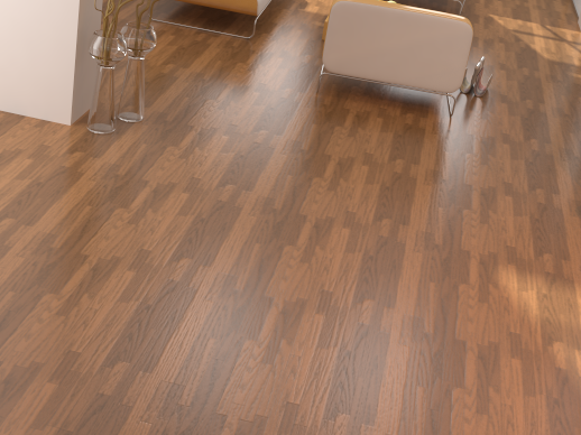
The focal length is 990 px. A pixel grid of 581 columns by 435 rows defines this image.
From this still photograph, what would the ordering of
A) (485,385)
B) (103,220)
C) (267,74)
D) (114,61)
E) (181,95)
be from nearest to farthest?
(485,385) → (103,220) → (114,61) → (181,95) → (267,74)

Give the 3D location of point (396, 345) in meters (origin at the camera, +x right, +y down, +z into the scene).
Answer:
(0.42, 0.50, 3.96)

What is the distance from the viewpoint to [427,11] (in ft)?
20.1

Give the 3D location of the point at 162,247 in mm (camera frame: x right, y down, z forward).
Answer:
(-558, 127, 4373)

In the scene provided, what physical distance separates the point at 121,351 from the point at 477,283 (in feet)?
5.53

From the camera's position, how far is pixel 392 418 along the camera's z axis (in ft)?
11.6

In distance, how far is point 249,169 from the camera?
5224 mm

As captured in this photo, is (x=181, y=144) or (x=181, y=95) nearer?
(x=181, y=144)

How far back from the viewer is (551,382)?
3887 millimetres

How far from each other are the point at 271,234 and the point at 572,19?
233 inches

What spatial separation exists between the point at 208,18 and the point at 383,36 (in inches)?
75.2

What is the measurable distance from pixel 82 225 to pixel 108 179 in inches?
19.4

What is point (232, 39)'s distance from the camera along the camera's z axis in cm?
721

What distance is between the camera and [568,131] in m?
6.51

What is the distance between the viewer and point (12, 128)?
207 inches

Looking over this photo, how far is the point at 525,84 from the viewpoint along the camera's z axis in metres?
7.31

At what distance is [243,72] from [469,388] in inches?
134

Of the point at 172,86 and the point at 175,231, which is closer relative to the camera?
the point at 175,231

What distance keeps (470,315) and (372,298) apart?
16.5 inches

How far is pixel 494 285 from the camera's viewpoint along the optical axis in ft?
14.8

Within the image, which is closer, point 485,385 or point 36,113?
point 485,385

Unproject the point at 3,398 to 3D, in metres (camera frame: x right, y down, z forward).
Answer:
(-0.94, 0.59, 3.34)

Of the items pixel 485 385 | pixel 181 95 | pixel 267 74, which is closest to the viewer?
pixel 485 385
